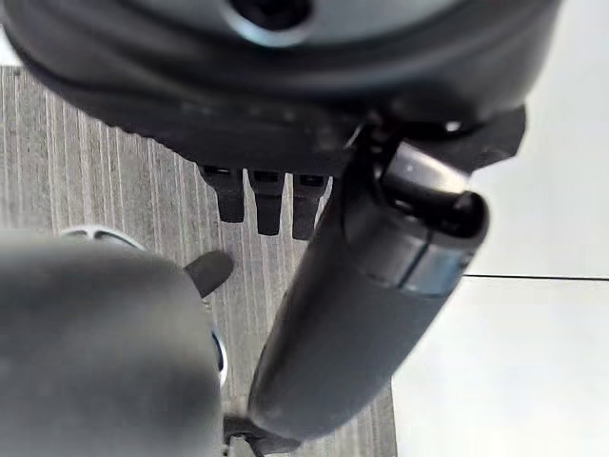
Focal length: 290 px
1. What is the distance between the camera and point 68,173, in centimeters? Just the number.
50.6
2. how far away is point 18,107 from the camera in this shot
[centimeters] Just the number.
48.4
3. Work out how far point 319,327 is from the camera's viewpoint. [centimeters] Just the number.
6.4
